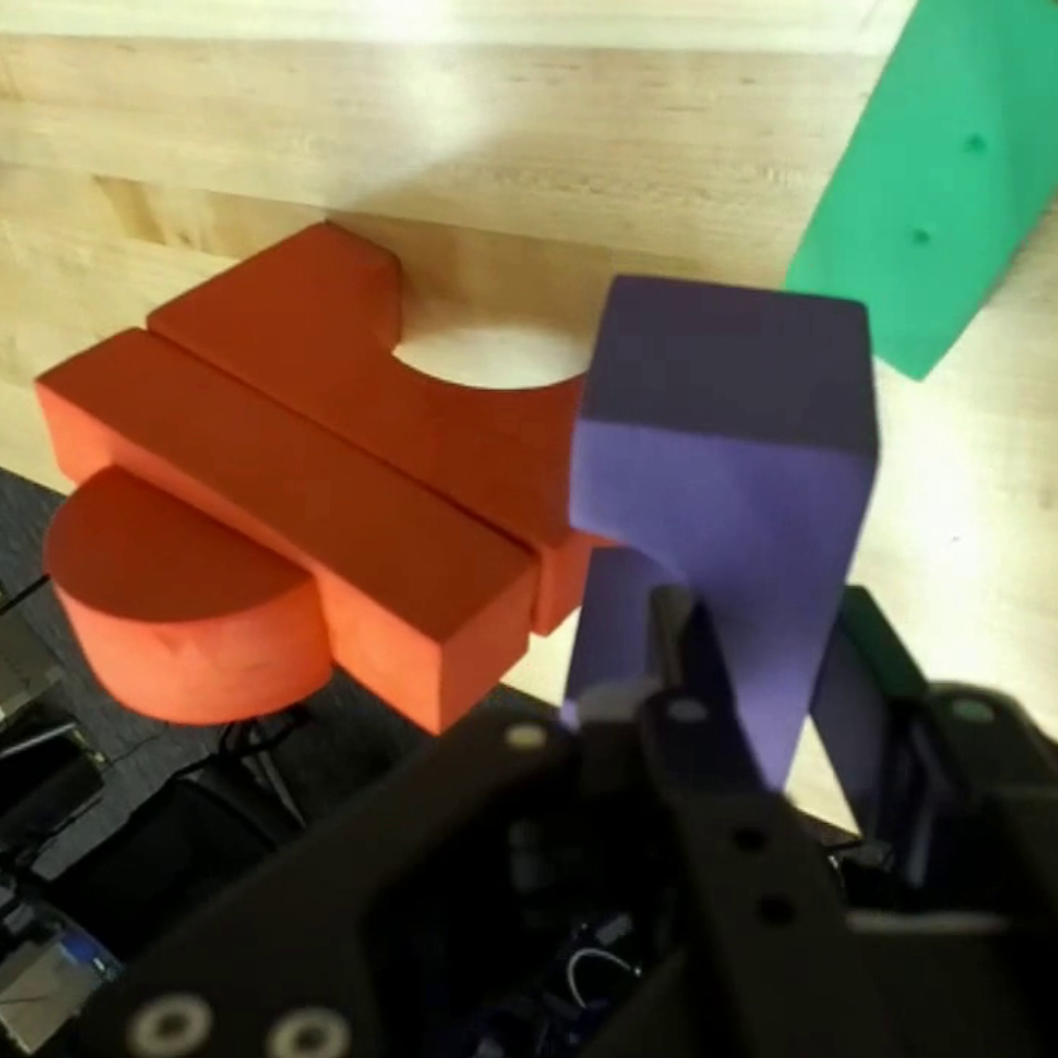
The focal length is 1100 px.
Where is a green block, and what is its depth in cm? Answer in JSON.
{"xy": [976, 165], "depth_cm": 19.6}
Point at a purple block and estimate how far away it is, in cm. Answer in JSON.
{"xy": [727, 450], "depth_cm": 14.5}
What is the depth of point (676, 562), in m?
0.156
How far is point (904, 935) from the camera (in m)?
0.093
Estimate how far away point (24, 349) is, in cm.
54.6
